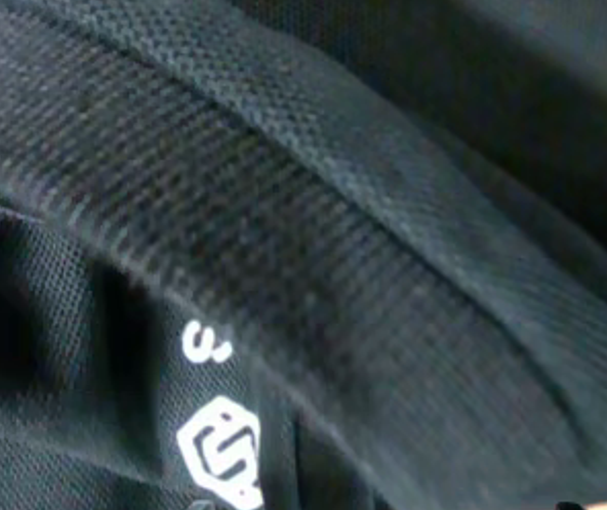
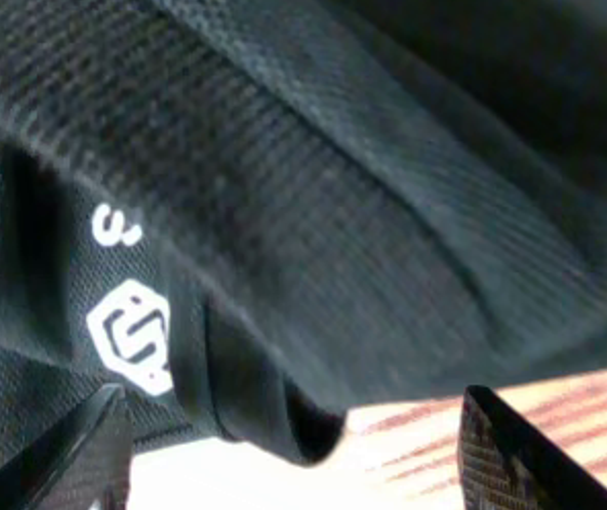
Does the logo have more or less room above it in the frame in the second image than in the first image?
Less.
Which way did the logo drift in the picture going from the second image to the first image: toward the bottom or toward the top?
Toward the bottom.
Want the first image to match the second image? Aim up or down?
Down.
